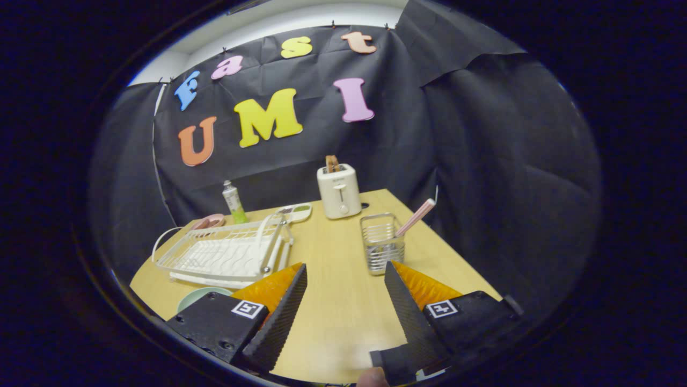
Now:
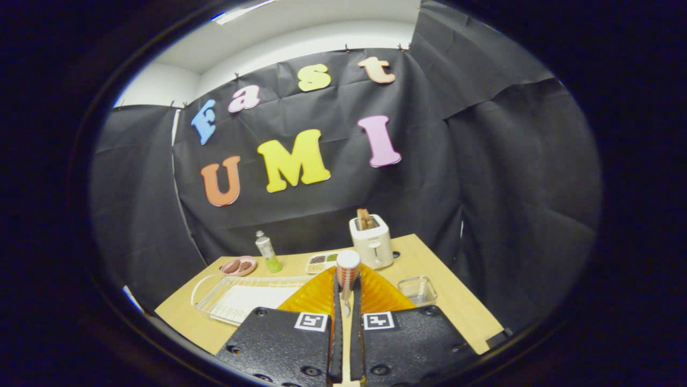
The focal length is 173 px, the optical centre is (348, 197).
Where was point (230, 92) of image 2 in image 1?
[215, 63]
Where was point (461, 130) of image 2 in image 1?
[437, 97]
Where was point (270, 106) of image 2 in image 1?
[251, 71]
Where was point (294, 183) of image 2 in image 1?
[266, 137]
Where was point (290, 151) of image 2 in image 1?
[264, 108]
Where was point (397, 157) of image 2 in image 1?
[370, 114]
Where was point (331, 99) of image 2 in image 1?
[311, 64]
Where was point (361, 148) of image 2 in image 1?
[335, 105]
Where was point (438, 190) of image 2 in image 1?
[411, 149]
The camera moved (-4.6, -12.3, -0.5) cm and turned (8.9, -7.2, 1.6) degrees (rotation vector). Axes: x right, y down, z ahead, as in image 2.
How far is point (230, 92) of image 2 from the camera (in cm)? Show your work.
Match in image 1: (215, 63)
Lens distortion: too large to triangulate
Depth ≈ 70.1 cm
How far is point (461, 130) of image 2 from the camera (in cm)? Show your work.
Match in image 1: (437, 97)
Lens distortion: too large to triangulate
Depth ≈ 65.1 cm
